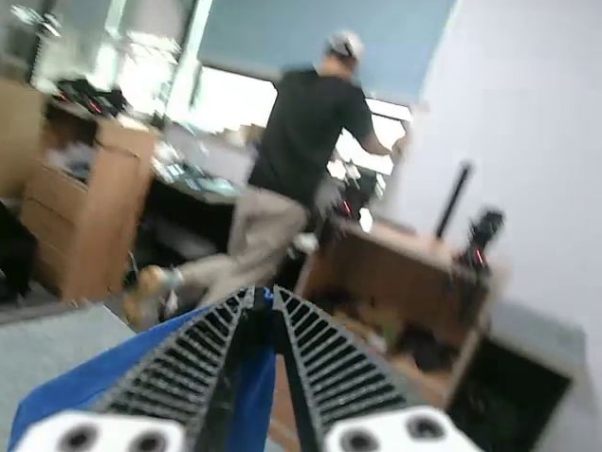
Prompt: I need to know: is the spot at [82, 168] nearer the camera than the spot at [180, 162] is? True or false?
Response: true

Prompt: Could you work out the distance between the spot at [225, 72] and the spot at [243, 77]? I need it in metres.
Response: 0.12 m

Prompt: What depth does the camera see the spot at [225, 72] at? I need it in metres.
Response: 2.25 m

